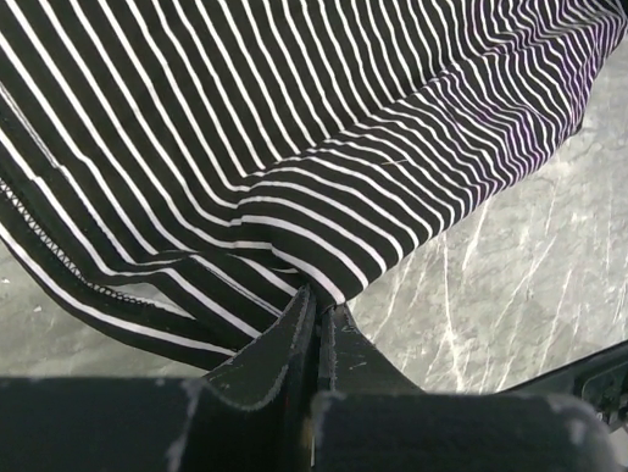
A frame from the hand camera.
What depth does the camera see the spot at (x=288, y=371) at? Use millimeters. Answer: Roughly 83 mm from the viewpoint.
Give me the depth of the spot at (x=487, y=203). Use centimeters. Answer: Somewhere near 32.4 cm.
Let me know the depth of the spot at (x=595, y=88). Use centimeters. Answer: I'd say 37.4 cm.
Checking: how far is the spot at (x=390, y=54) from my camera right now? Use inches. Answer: It's roughly 10.0 in from the lens.
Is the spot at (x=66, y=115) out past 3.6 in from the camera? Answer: yes
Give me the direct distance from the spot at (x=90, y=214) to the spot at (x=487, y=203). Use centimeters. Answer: Roughly 24.7 cm in a straight line.
